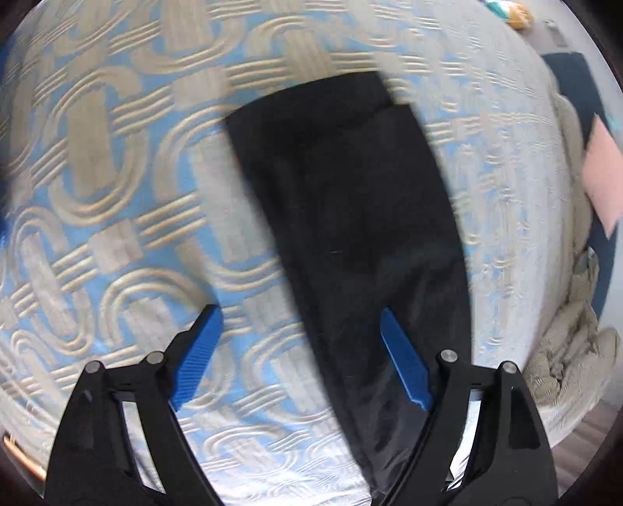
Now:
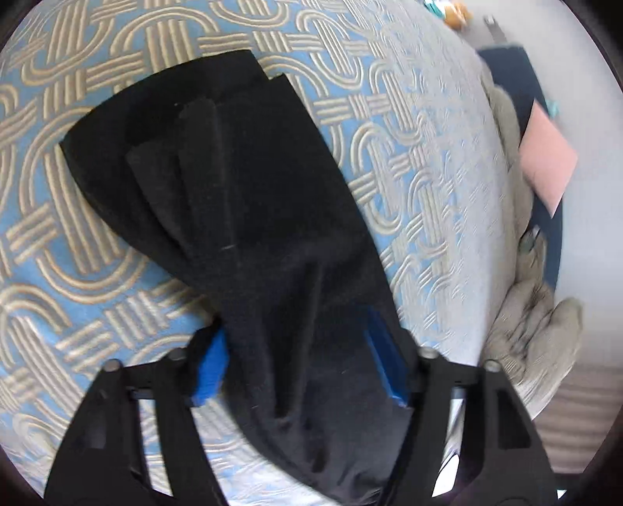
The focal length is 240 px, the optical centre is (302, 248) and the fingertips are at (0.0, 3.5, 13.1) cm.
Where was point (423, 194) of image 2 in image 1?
[502, 210]
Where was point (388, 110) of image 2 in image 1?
[479, 131]
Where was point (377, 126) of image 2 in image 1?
[471, 147]
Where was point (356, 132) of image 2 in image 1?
[455, 153]
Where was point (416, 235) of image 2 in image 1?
[493, 246]
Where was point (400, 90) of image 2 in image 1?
[487, 110]
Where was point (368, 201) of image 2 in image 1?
[461, 215]
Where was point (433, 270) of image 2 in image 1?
[501, 280]
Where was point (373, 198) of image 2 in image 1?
[465, 212]
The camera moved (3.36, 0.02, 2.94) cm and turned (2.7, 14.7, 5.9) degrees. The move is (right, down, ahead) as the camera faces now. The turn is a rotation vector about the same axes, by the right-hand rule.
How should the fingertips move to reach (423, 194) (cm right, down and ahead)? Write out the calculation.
Match in image 1: (502, 210)
Lens distortion: too large to triangulate
Depth ~ 18.4 cm
Right of the camera ~ 10.4 cm
Down from the camera ~ -4.7 cm
From the fingertips = (right, down, depth) - fingertips = (10.4, -4.7, 18.4) - (0.0, 3.5, 13.1) = (10.4, -8.2, 5.3) cm
Between the fingers? no
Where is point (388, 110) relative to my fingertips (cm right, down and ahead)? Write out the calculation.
Match in image 1: (479, 131)
Lens distortion: too large to triangulate
Depth ~ 15.3 cm
Right of the camera ~ 6.6 cm
Down from the camera ~ -10.6 cm
From the fingertips = (right, down, depth) - fingertips = (6.6, -10.6, 15.3) - (0.0, 3.5, 13.1) = (6.6, -14.1, 2.2) cm
Between the fingers? no
